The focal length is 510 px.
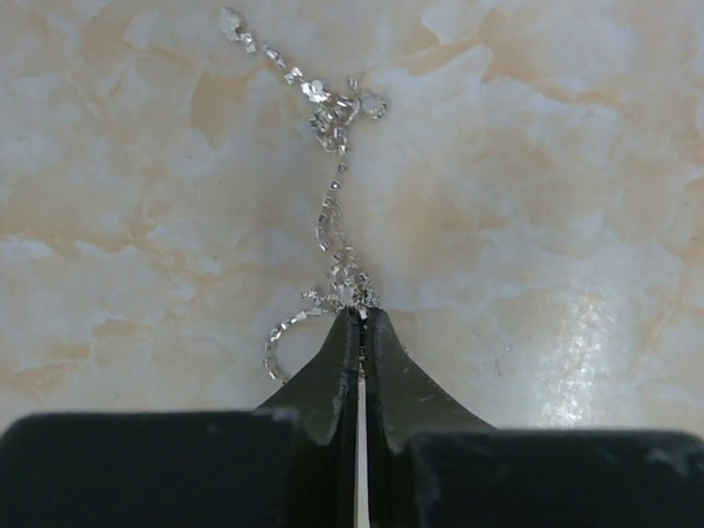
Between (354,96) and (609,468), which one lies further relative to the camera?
(354,96)

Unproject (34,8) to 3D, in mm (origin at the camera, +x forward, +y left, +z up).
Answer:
(147, 92, 74)

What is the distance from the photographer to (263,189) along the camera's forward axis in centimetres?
14.9

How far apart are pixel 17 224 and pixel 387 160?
11.5cm

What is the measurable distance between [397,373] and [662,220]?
9.6cm

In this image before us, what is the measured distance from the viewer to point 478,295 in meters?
0.149

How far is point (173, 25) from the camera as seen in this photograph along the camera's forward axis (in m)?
0.144

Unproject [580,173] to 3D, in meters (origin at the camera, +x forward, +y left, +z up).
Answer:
(0.141, -0.064, 0.025)

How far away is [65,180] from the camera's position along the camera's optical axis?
15.4 centimetres

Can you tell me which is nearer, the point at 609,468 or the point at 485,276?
the point at 609,468

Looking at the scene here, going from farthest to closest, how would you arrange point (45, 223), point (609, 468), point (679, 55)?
point (45, 223)
point (679, 55)
point (609, 468)

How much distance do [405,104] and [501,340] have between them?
0.074 meters

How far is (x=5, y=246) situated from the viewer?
6.26 inches

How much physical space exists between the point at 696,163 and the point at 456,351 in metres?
0.085

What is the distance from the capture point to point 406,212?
0.147 meters

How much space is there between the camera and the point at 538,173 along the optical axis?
142mm

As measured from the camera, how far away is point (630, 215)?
0.464ft

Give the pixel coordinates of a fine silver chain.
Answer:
(329,223)
